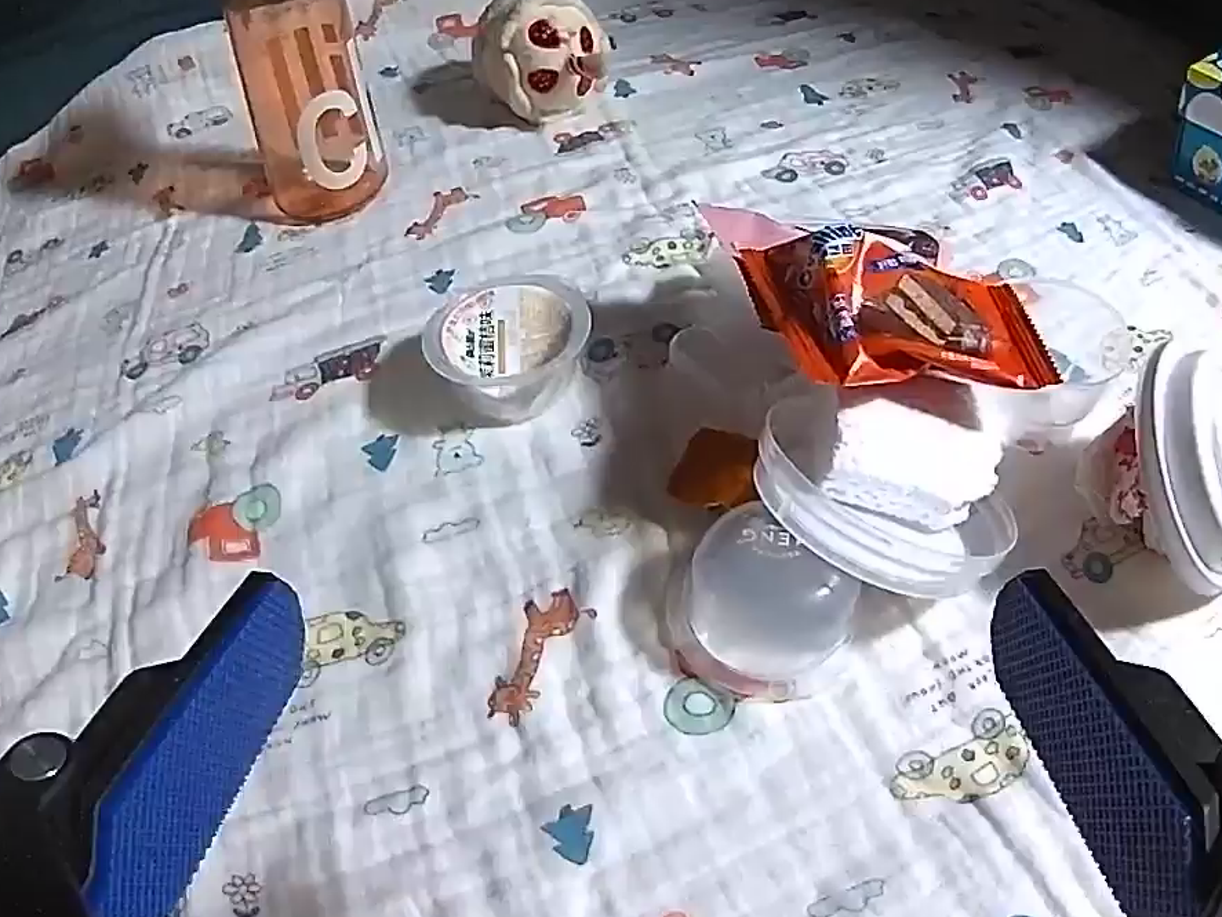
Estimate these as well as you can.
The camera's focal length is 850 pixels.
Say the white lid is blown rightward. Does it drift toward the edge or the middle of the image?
the edge
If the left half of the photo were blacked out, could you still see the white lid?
yes
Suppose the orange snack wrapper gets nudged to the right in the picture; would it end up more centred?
no
